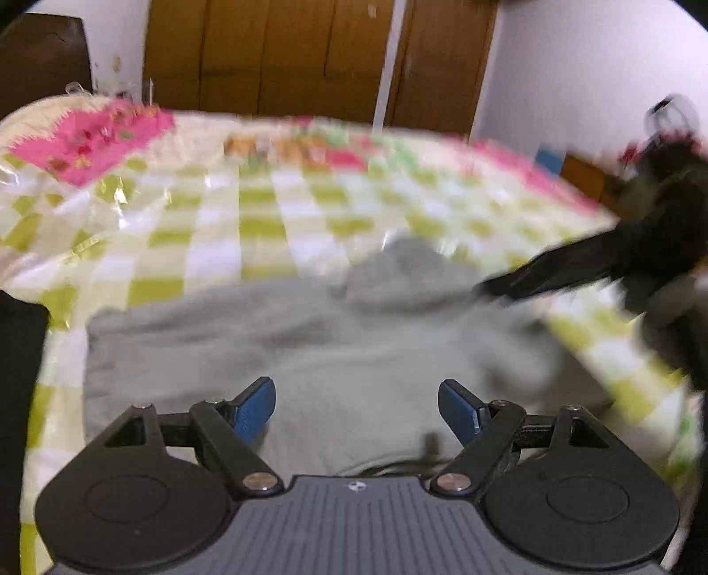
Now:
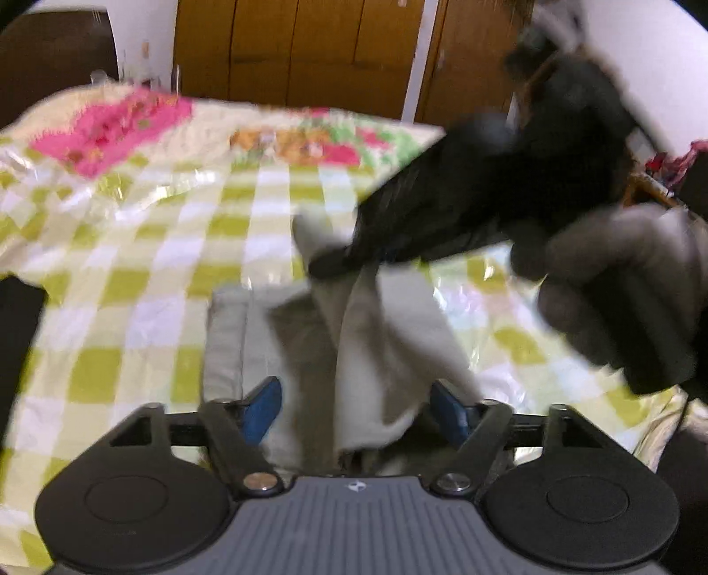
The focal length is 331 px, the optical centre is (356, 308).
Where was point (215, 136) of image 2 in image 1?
[205, 144]
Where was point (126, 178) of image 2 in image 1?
[128, 181]
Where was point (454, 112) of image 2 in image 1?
[423, 115]
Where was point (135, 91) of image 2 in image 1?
[113, 101]
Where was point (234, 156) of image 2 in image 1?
[235, 162]
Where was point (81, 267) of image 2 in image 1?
[90, 280]
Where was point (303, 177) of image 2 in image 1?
[317, 181]
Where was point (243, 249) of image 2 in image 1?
[288, 251]
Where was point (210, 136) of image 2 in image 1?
[199, 145]
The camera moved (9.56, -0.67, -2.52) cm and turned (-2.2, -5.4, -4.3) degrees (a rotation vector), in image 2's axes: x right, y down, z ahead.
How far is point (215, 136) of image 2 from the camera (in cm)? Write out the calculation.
In image 1: (205, 144)
Lens distortion: too large to triangulate
Estimated depth ≈ 73.2 cm
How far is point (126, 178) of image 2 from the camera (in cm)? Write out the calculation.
In image 1: (128, 181)
Lens distortion: too large to triangulate
Estimated depth ≈ 40.1 cm
